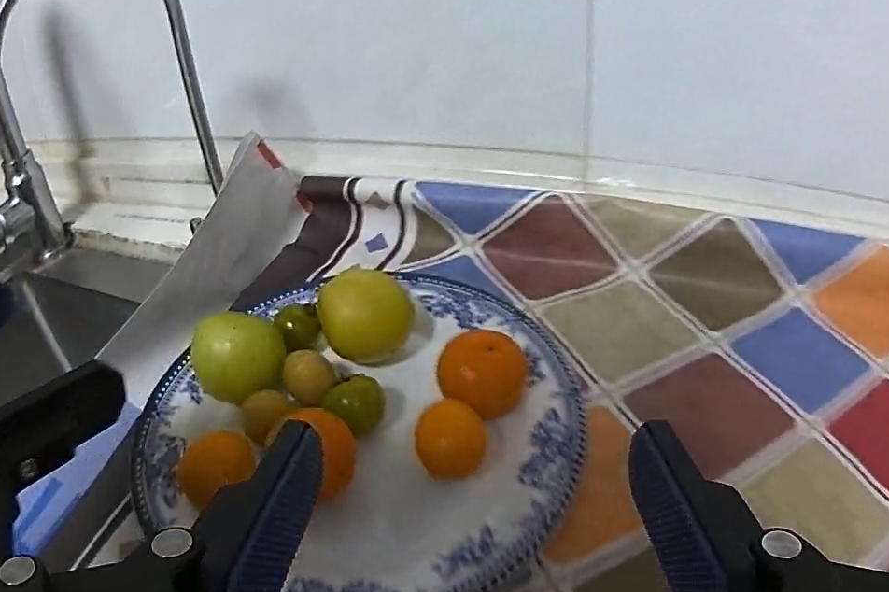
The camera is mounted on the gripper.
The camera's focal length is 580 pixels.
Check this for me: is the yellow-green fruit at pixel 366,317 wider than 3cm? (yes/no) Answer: Yes.
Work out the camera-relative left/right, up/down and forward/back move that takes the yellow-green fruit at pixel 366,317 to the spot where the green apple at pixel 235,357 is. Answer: Left by 6.2cm, down by 1.9cm, back by 1.8cm.
